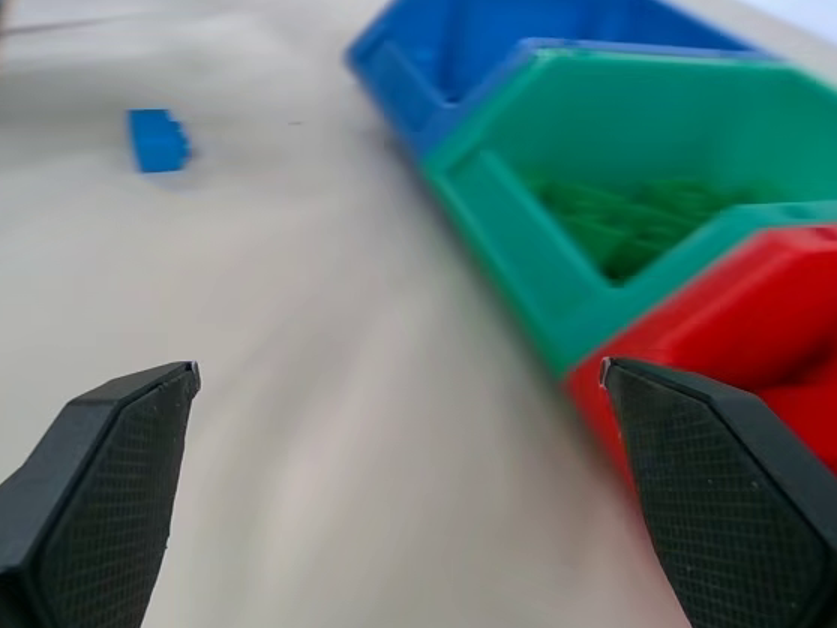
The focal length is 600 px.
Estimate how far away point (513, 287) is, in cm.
20.4
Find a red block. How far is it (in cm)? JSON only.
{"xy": [768, 324], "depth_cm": 16.4}
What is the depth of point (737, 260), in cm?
15.4
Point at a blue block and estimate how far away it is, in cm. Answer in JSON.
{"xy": [159, 141], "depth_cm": 26.4}
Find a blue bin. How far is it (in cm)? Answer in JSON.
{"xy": [441, 47], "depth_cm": 32.5}
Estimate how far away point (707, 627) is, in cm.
7.3
